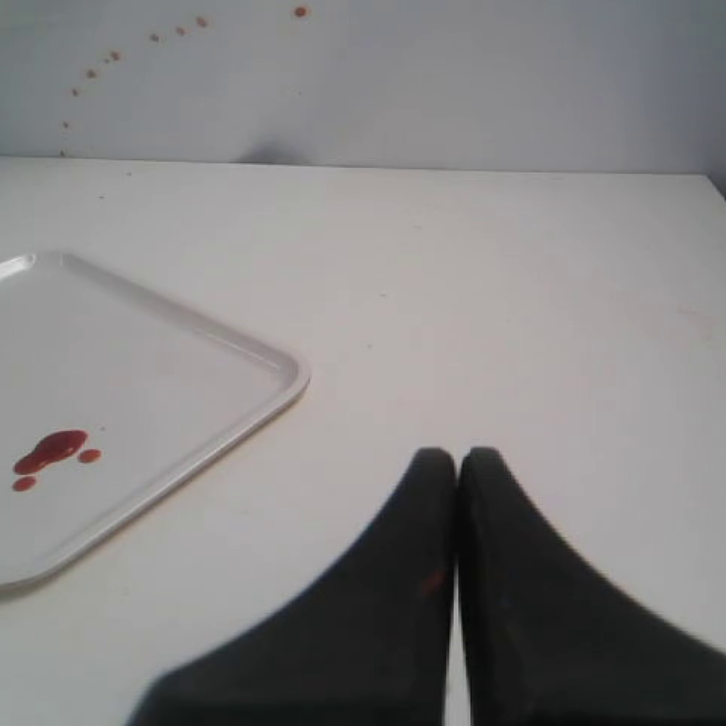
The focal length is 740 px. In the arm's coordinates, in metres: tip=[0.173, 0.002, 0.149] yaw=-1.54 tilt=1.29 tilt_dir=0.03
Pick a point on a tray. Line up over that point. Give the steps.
Tray: pixel (74, 348)
Going straight down, the gripper lands: below the picture
Gap right in the picture ≈ -0.212 m
Gap up in the picture ≈ 0.274 m
Picture right, in the arm's axes = (cos(yaw), sin(yaw)) = (cos(-1.54), sin(-1.54)) = (0.031, -1.000)
Picture up, in the arm's axes = (-sin(yaw), cos(yaw)) = (1.000, 0.031)
Move = gap right × picture right + gap up × picture up = -0.212 × (0.031, -1.000) + 0.274 × (1.000, 0.031) = (0.267, 0.220) m
New position = tip + move = (0.173, 0.002) + (0.267, 0.220) = (0.440, 0.222) m
Distance to move = √(0.267² + 0.220²) = 0.346 m
Lined up already (within 0.02 m)? 0.346 ≥ 0.02, so no
